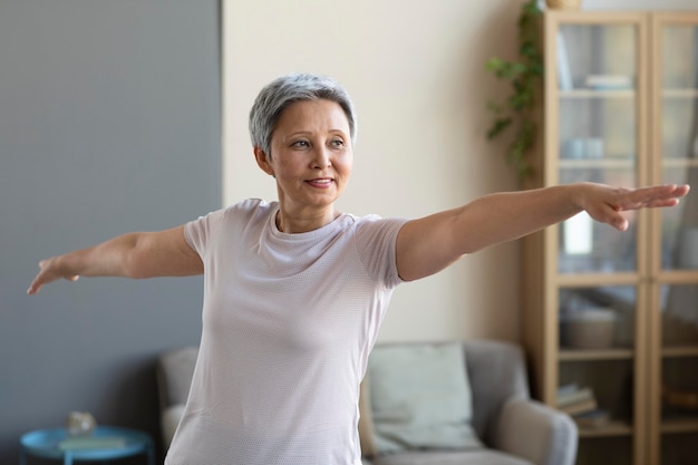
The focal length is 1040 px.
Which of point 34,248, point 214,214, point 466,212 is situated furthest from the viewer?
point 34,248

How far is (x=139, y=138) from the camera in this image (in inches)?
166

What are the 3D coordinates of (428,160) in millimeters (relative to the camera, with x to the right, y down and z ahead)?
(344, -313, 4473)

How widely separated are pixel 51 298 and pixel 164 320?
1.51 ft

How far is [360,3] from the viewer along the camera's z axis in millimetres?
4391

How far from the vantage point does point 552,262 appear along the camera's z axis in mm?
4270

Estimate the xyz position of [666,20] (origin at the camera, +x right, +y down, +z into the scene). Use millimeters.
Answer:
(1292, -863, 4219)

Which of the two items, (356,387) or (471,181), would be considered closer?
(356,387)

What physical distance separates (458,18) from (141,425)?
2189 mm

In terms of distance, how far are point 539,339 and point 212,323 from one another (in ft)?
9.15

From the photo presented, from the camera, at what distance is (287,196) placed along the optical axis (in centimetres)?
185

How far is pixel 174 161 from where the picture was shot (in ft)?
14.0

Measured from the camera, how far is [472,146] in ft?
14.8

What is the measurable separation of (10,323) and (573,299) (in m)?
2.30

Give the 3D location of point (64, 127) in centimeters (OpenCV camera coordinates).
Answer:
(-114, -42, 415)

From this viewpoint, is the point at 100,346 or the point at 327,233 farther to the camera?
the point at 100,346

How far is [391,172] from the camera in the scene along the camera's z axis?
4.44 meters

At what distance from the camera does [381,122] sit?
443cm

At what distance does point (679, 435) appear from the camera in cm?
441

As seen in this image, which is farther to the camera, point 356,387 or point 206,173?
point 206,173

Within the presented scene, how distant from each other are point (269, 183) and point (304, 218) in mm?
2522

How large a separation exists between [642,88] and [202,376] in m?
2.94

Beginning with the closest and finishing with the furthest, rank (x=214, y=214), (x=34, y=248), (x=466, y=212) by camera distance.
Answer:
(x=466, y=212) → (x=214, y=214) → (x=34, y=248)
